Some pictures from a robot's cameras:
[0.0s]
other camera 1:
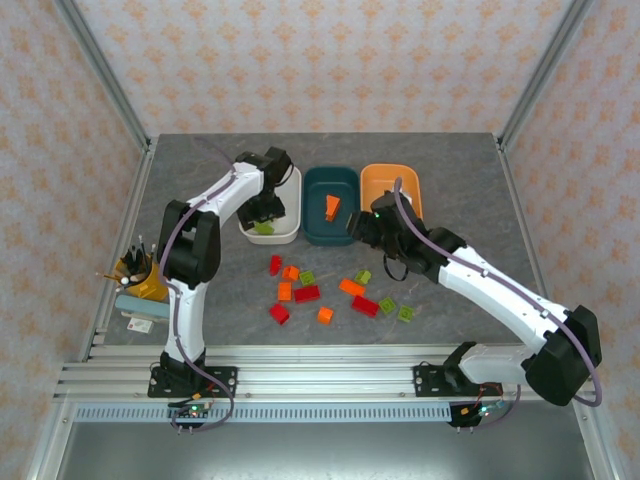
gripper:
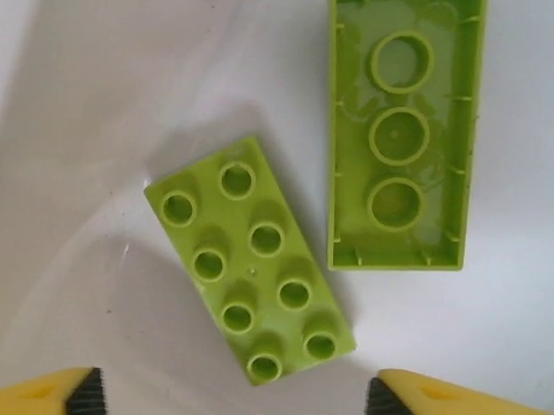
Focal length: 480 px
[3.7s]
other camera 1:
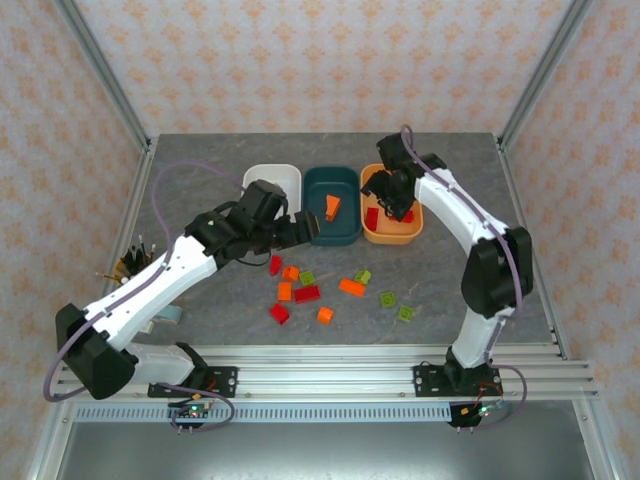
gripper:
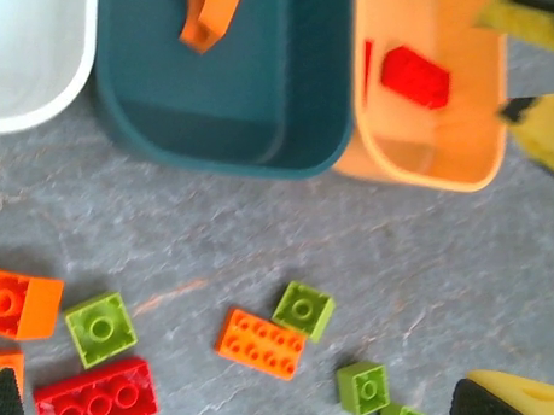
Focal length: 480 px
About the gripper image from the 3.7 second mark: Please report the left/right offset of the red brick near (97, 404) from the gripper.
I'd say 7.8 centimeters left.
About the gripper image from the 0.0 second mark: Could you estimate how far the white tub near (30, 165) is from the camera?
Around 13.4 centimeters.
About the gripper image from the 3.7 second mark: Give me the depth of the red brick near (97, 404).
Roughly 26.9 centimeters.
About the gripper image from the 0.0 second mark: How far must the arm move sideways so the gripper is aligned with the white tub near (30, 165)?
5.9 centimeters left or so.
